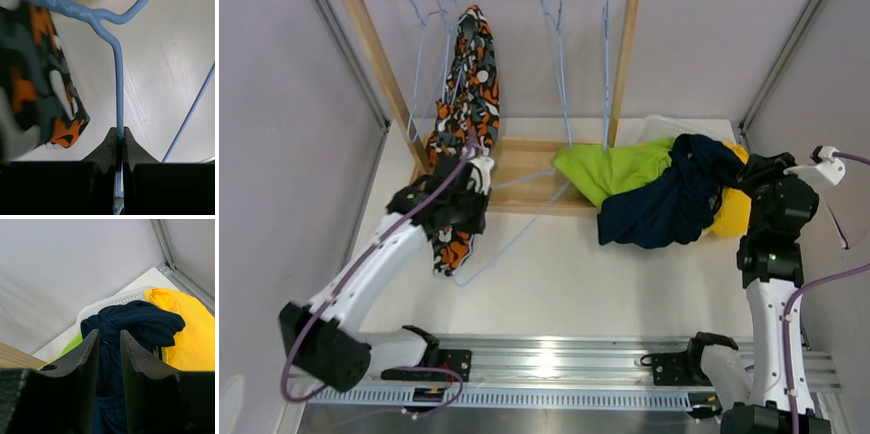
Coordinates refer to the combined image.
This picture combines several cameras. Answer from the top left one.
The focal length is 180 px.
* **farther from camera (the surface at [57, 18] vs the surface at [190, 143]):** The surface at [190, 143].
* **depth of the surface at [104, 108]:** 12.5 inches.
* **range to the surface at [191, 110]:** 12.5 inches.
